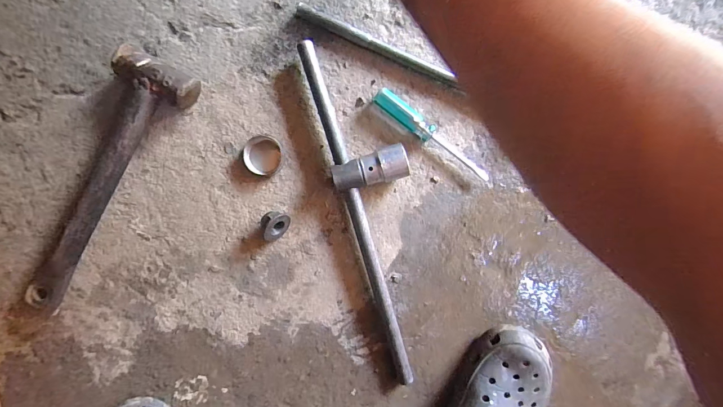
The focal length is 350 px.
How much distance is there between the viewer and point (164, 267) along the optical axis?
46.5cm

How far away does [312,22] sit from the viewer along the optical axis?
0.45 metres

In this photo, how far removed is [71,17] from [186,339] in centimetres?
43.2

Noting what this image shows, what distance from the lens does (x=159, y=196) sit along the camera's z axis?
0.46 meters

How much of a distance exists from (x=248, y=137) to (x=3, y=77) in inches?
11.97

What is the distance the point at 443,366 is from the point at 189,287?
362 mm

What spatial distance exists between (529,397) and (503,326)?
91 mm

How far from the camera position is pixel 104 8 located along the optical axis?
43.9 centimetres

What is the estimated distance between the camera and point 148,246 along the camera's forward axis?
462 millimetres

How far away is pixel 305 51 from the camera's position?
17.05 inches

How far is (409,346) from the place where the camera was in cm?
48.8

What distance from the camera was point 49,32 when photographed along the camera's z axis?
43.5cm

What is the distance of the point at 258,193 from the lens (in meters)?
0.47

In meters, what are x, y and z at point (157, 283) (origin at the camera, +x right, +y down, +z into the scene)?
(-0.269, 0.106, 0.466)

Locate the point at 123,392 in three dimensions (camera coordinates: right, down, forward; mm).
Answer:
(-316, 251, 468)

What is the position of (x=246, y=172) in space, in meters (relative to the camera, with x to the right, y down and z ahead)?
(-0.150, -0.041, 0.462)

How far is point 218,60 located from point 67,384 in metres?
0.47

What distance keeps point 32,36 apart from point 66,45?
39 millimetres
